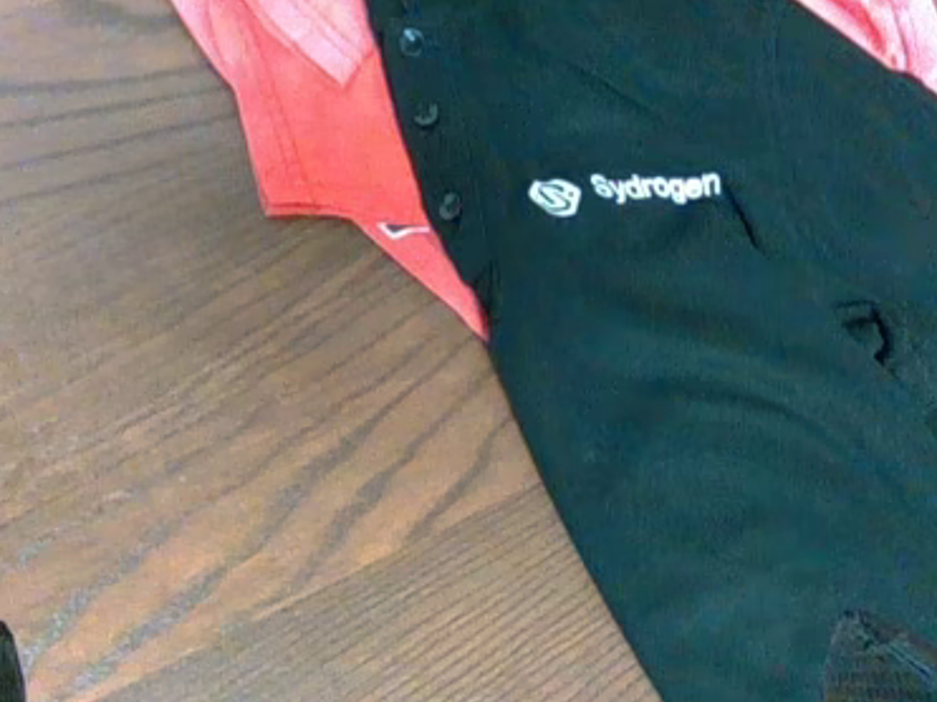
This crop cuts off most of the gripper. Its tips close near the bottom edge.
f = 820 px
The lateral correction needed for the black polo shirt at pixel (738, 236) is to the right.
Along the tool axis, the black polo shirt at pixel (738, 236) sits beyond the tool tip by 28.1 centimetres.
